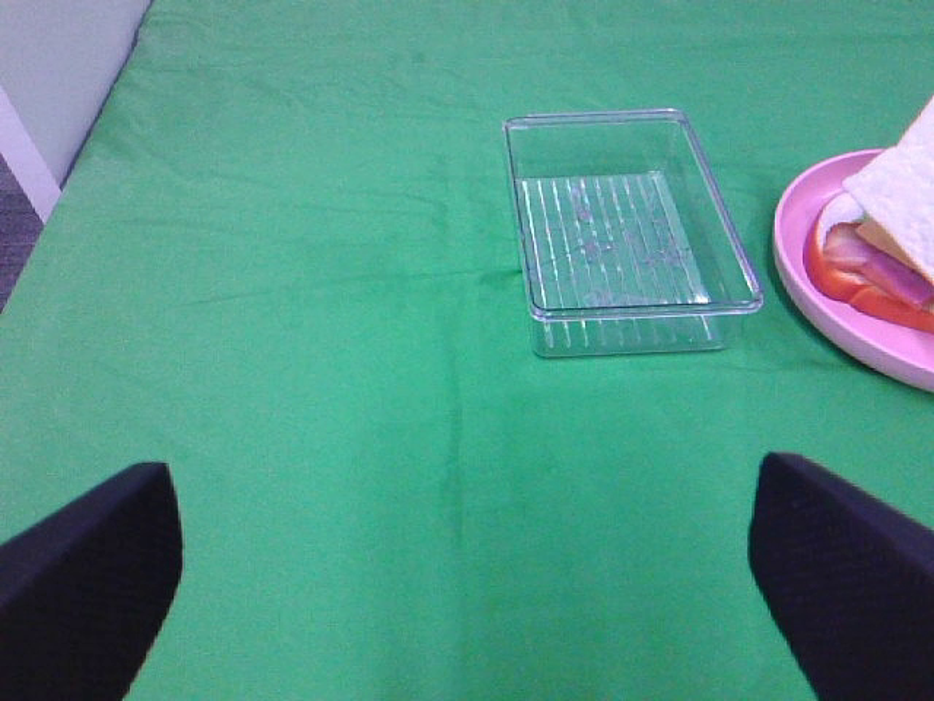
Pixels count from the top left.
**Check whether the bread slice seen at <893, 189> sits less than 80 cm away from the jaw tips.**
yes

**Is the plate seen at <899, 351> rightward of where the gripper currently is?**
yes

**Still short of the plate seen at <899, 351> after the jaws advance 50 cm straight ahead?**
no

